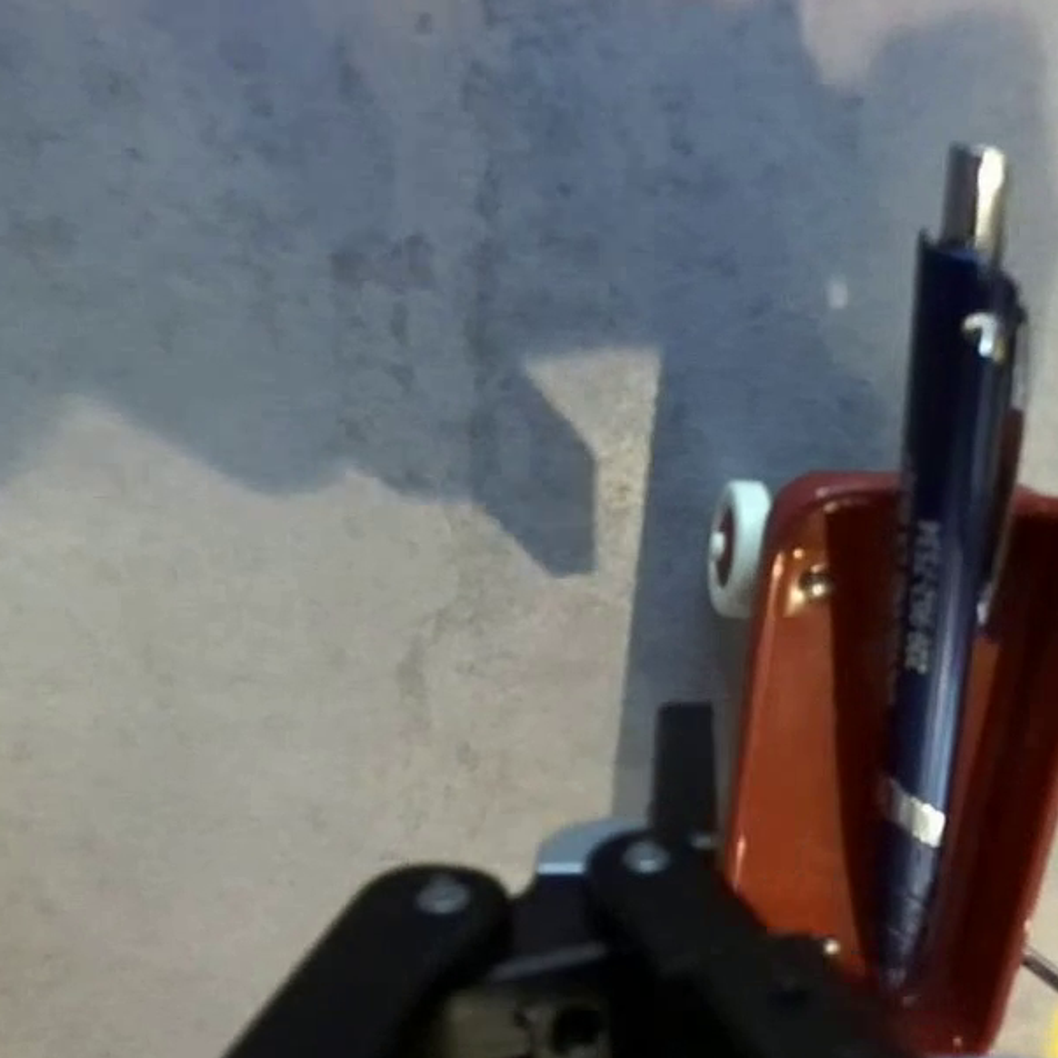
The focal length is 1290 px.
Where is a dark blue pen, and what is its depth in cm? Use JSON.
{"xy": [967, 327], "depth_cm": 14.5}
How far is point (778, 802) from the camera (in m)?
0.201
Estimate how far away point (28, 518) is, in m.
0.188
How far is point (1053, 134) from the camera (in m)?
0.188
